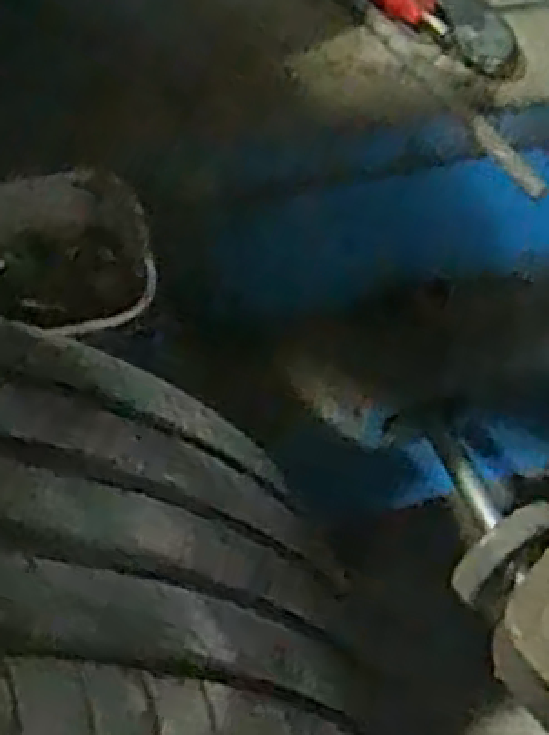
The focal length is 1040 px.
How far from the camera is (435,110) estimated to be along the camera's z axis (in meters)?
0.637

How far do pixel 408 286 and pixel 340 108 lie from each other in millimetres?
140

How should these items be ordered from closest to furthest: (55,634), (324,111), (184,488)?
1. (55,634)
2. (184,488)
3. (324,111)

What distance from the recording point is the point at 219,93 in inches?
24.85

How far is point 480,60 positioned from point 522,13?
0.066 meters

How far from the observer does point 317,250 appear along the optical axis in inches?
26.39

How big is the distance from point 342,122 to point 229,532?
11.84 inches

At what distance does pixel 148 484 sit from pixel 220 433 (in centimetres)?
7.8

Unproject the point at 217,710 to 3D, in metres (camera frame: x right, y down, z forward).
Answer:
(-0.019, 0.120, 0.372)

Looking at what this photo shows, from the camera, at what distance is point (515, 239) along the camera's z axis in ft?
2.385

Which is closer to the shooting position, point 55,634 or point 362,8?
point 55,634

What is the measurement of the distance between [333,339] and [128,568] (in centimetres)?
36.5

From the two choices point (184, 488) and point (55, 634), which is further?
point (184, 488)

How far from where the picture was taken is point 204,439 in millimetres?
473

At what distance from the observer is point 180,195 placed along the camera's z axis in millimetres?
626

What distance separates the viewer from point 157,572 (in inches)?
15.32

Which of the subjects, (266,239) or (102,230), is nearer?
(102,230)

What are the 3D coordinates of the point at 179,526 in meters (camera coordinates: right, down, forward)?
(-0.037, 0.062, 0.415)

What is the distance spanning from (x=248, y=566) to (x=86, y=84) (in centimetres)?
30.9

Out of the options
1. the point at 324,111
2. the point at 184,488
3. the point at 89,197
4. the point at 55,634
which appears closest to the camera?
the point at 55,634

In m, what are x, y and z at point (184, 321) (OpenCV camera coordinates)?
(-0.058, -0.031, 0.688)

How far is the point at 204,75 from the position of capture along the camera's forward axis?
0.632m

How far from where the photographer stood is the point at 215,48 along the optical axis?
0.643m
